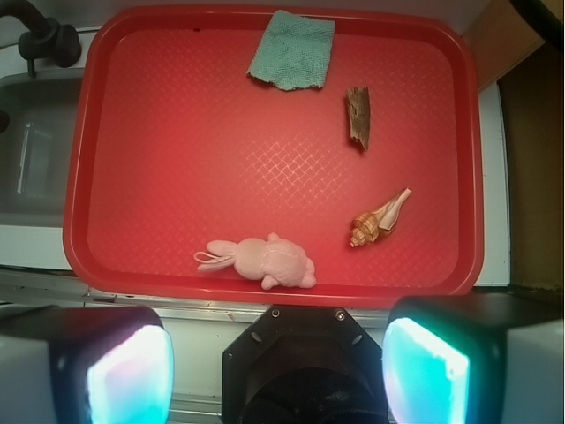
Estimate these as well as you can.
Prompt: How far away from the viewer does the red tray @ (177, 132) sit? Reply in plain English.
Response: That's 12.1 in.

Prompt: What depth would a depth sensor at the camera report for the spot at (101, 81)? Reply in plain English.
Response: Estimated at 12.1 in.

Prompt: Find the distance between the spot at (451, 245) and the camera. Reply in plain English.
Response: Approximately 11.5 in.

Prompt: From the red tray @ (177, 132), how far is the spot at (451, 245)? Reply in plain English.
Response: About 12.2 in.

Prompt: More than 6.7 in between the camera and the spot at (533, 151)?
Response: yes

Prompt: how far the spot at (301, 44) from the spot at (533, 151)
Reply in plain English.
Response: roughly 10.4 in

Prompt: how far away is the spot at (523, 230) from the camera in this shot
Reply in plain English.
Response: Looks like 11.4 in.

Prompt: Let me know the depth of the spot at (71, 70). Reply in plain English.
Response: Looks like 12.4 in.

